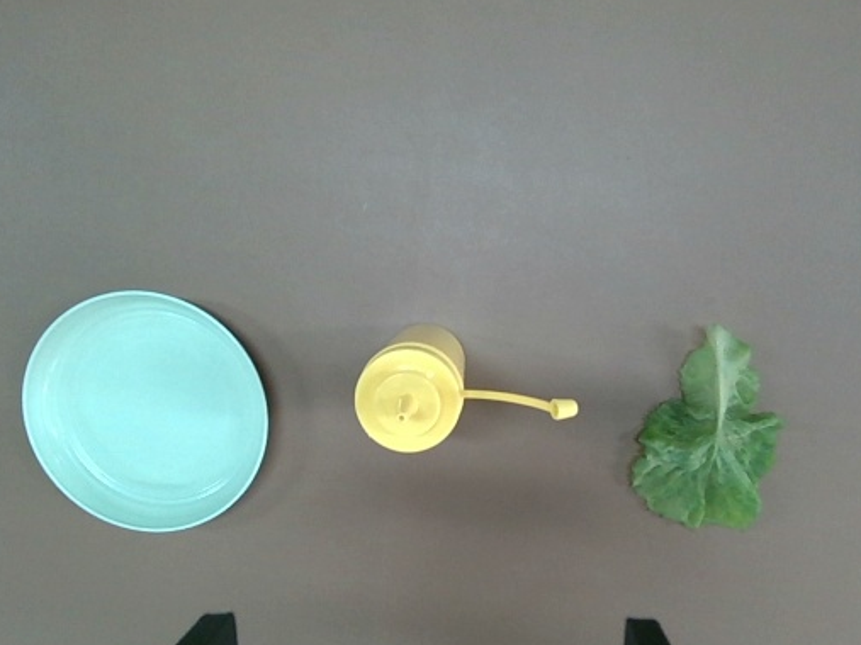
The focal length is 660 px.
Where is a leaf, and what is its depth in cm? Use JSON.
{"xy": [707, 433], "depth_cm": 52.9}
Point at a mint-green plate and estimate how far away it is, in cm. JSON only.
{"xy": [145, 409], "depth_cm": 54.4}
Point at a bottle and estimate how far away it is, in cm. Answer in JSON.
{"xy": [413, 387], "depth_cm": 37.2}
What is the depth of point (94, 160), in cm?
51.3
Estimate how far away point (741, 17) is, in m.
0.488
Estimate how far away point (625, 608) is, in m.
0.579
